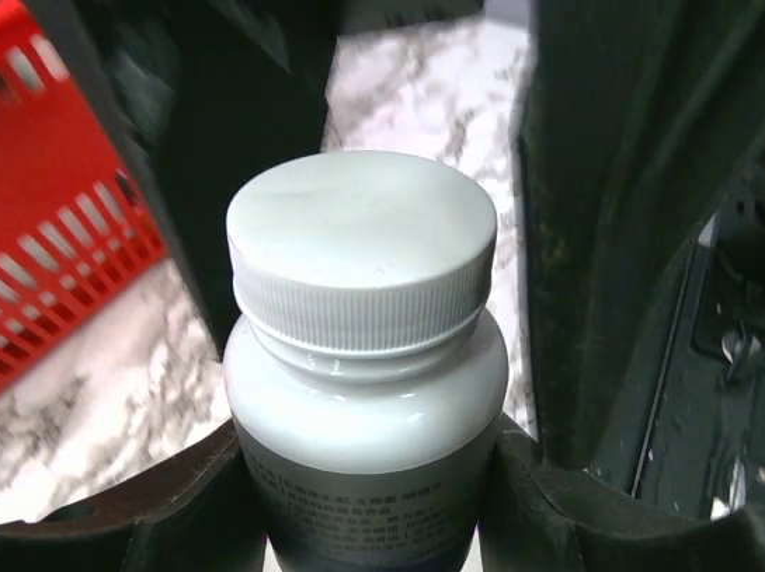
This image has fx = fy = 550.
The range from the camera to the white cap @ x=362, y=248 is 7.1 cm.
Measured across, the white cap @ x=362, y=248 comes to 3.5 cm.
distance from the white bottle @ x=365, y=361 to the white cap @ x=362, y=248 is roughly 1.5 cm
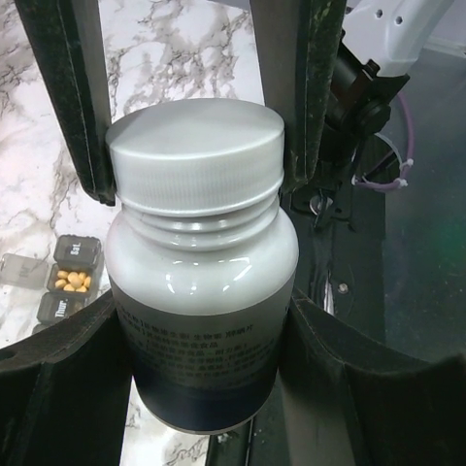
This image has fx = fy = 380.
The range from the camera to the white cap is 6.7 cm.
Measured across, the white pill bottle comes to 4.4 cm.
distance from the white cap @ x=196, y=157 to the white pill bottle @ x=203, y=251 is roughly 2.1 cm
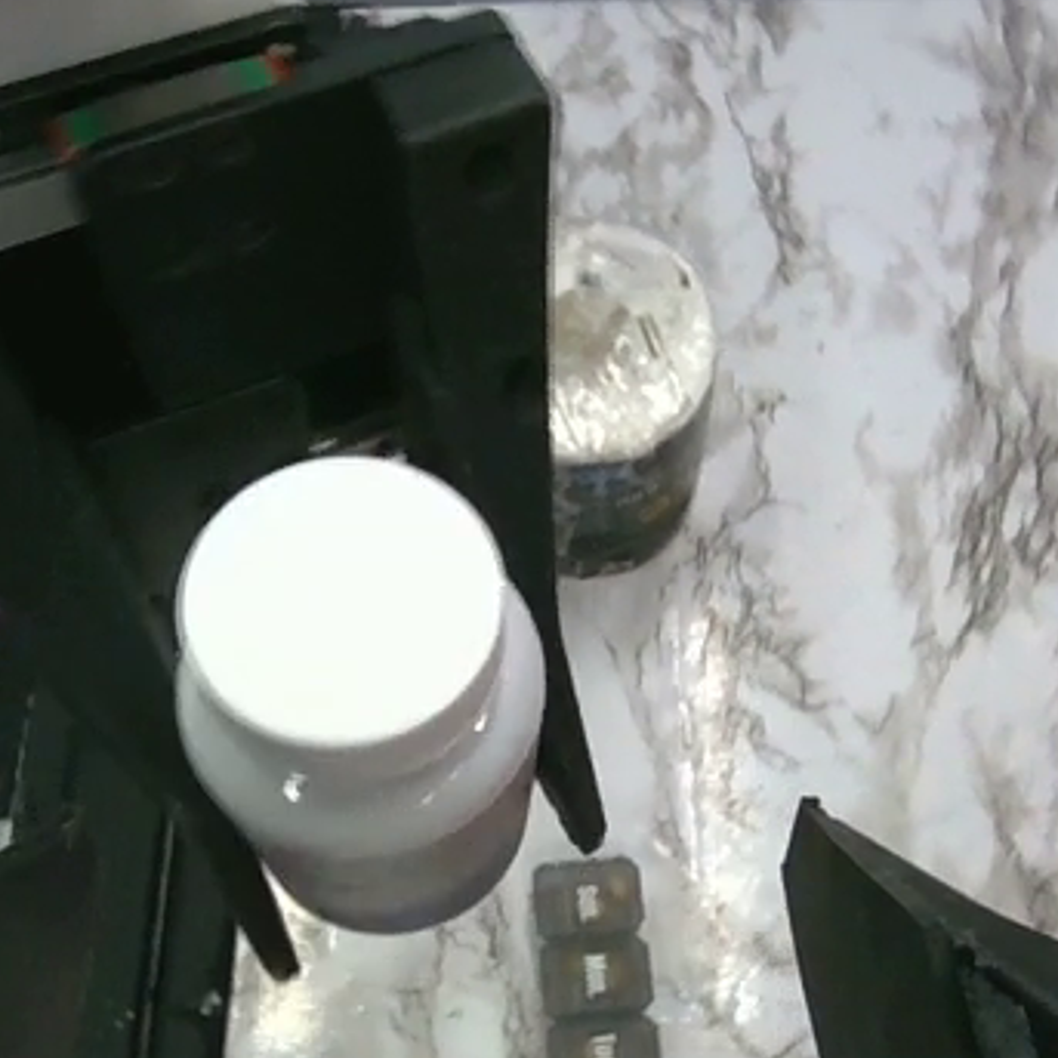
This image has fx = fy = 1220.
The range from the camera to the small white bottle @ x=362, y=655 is 14.0 cm.
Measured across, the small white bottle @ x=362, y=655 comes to 4.7 cm.
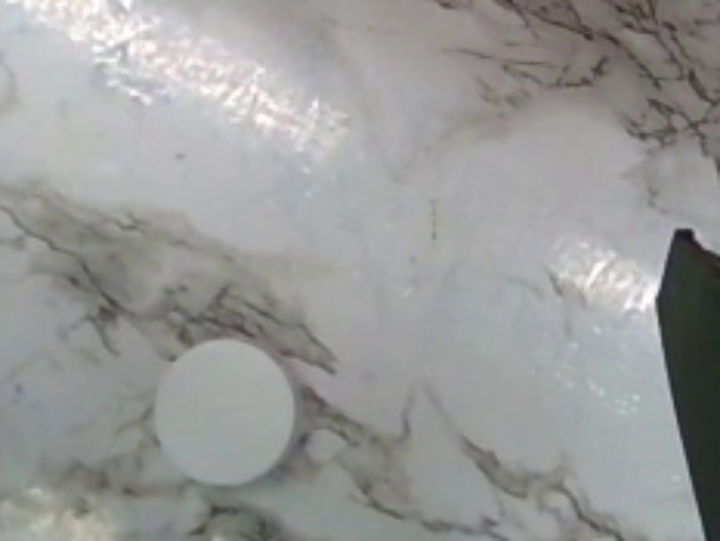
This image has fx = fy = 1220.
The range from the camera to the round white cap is 32.5 cm.
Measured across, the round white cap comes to 3.9 cm.
